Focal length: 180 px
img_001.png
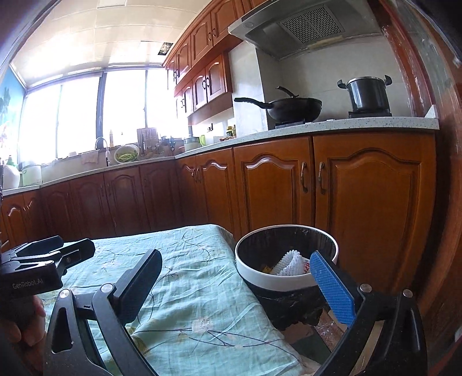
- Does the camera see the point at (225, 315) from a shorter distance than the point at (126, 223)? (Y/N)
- Y.
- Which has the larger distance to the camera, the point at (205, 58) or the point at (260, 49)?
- Looks like the point at (205, 58).
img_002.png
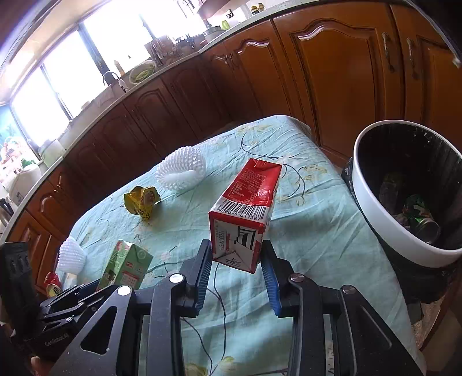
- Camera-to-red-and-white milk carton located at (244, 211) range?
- Around 4.1 in.
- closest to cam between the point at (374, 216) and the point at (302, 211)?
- The point at (374, 216) is the nearer one.
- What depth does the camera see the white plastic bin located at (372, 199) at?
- The depth is 4.5 in.
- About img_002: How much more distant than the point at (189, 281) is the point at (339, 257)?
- Looks like 1.8 in.
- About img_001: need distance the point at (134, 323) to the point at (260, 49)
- That's roughly 59.3 in.
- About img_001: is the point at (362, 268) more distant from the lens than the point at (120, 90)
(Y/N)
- N.
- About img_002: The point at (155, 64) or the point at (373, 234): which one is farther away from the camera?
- It would be the point at (155, 64).
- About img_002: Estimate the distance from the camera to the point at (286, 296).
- The depth is 2.9 in.
